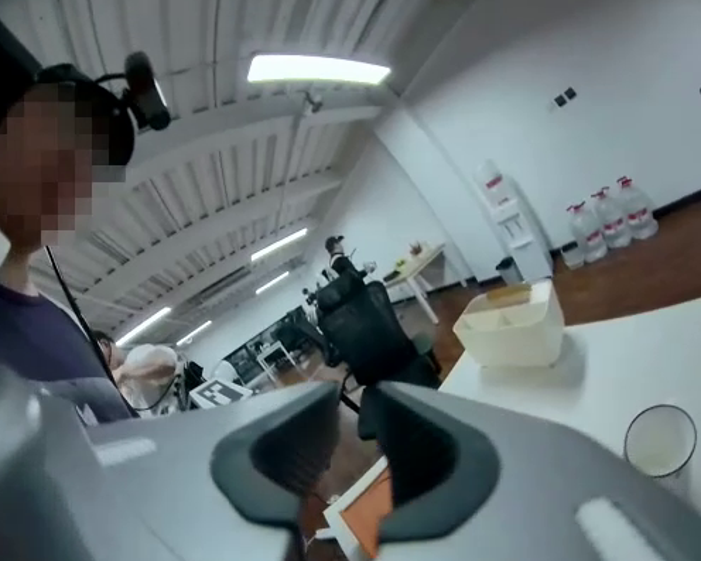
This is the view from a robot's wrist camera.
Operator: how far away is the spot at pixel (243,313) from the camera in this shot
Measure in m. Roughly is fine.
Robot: The camera is 4.23 m from the spot at pixel (243,313).
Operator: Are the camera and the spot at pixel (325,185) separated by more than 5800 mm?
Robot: no
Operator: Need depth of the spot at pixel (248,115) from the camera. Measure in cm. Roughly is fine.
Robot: Maybe 139 cm.
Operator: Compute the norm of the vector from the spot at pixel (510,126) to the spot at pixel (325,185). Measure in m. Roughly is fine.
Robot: Best guess: 2.69 m.
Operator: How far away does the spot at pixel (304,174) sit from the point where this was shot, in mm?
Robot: It's roughly 3153 mm from the lens.
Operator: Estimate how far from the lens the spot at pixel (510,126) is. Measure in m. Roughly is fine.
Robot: The depth is 1.46 m.
